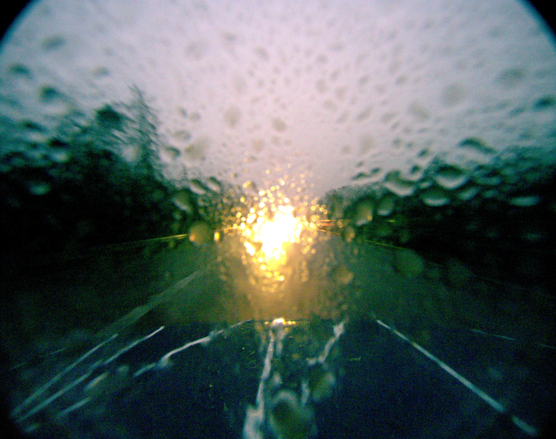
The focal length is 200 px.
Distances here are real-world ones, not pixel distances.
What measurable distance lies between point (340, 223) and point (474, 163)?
50013 millimetres

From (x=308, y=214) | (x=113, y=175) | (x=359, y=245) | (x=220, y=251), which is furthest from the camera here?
(x=113, y=175)

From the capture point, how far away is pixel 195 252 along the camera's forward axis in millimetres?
10768

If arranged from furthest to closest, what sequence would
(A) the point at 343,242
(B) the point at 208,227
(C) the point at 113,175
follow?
1. (B) the point at 208,227
2. (C) the point at 113,175
3. (A) the point at 343,242

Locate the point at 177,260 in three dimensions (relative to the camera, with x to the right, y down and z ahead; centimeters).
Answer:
(-451, 174, 869)

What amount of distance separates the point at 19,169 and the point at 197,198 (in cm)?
1884

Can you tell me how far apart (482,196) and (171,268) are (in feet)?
144

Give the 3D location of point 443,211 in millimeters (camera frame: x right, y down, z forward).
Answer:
(30523, -1968, 36361)

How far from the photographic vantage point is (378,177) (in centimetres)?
6687

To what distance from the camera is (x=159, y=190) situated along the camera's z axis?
32.9 m

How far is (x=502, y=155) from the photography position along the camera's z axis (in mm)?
41230

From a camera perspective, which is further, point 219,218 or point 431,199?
point 431,199

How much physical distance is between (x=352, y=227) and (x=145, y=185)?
105 ft

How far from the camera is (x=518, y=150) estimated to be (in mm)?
56292

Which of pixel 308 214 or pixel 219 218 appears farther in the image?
pixel 219 218

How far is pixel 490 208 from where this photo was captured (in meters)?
29.8

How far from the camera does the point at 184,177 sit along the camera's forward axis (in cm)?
7786

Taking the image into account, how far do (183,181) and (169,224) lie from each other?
63899mm

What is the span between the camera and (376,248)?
10.8 m

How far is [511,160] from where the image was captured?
39.3 metres

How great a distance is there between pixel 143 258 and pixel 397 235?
522 inches

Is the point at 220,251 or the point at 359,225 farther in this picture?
the point at 359,225

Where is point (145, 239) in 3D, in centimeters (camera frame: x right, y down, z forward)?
(-1103, 144, 1607)
